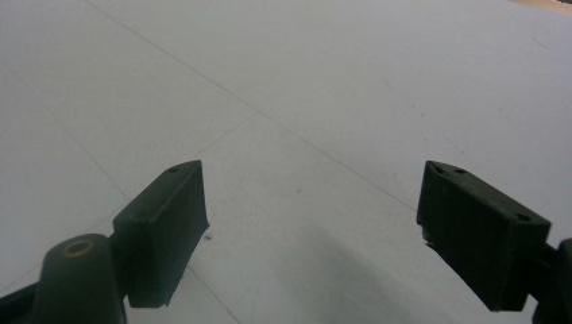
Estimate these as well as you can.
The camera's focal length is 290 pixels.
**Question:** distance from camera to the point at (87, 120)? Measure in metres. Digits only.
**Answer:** 0.19

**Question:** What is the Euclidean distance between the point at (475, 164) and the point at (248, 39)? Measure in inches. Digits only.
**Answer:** 8

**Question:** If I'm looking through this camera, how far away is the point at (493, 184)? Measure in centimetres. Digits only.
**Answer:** 16

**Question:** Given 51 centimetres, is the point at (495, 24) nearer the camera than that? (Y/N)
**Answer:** Y

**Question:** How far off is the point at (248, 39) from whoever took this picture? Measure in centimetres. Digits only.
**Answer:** 25

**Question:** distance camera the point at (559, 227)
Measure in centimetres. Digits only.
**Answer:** 15

